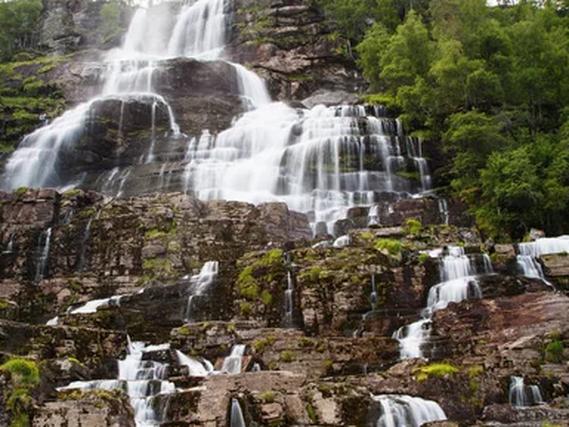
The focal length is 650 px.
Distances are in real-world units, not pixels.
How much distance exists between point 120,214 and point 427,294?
60.4 ft

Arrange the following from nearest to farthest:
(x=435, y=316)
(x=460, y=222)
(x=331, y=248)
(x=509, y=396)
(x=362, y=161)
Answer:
(x=509, y=396)
(x=435, y=316)
(x=331, y=248)
(x=460, y=222)
(x=362, y=161)

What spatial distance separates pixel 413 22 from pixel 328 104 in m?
9.31

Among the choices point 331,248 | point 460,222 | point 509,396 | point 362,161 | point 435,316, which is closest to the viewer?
point 509,396

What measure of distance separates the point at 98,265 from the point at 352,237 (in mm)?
13869

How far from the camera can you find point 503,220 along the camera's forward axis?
114 ft

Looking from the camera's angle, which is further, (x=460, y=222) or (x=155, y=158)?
(x=155, y=158)

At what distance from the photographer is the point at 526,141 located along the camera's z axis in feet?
131

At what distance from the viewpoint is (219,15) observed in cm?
7382

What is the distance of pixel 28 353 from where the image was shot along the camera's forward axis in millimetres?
21796

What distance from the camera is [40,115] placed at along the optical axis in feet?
177

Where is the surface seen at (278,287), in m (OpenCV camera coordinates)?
(-0.25, 3.02, 26.35)

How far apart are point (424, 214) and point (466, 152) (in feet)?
19.5

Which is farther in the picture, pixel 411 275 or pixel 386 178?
pixel 386 178

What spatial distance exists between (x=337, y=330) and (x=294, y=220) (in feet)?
37.7

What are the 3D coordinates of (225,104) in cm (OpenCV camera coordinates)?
(-489, -896, 5367)

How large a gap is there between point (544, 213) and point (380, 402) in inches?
930

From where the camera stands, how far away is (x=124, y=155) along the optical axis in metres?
47.8

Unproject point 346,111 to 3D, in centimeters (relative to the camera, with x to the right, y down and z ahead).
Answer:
(450, -741, 4796)

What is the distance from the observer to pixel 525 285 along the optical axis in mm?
24464

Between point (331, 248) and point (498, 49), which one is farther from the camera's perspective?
point (498, 49)

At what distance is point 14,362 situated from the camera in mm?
16465

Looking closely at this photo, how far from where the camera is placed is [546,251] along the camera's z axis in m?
28.5
